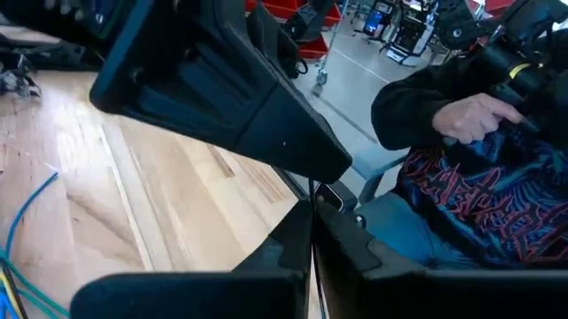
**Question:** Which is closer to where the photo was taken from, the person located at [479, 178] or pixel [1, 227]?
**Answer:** pixel [1, 227]

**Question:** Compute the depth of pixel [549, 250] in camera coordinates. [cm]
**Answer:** 47.7 cm

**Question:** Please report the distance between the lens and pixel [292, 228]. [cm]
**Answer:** 7.9 cm

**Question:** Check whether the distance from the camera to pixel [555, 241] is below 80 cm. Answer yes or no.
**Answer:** yes

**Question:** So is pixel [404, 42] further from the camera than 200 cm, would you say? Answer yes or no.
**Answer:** yes

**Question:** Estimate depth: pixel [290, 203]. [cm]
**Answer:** 40.1 cm

